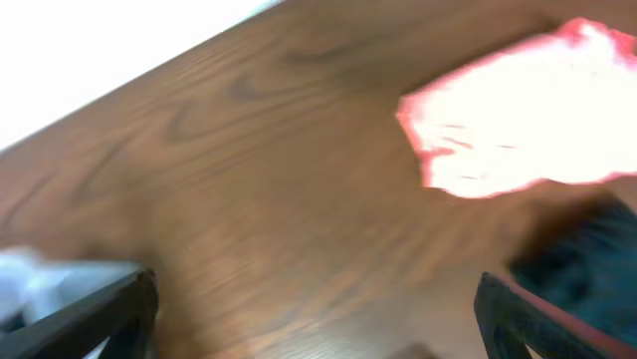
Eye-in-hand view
Prompt: The pink cloth near (518, 124): how far in front of the fingers, along the direction the hand points?
Response: 220 mm

Prompt: Horizontally speaking, is the dark blue cloth near (587, 260) right of the tool tip? Write 1 for yes and 0 for no.
Response: 1

Prompt: State the lateral offset of the pink cloth near (518, 124) with respect to the gripper tips.
Response: 186 mm to the right

Prompt: At what distance from the camera does the dark blue cloth near (587, 260) appear?
Response: 276 mm

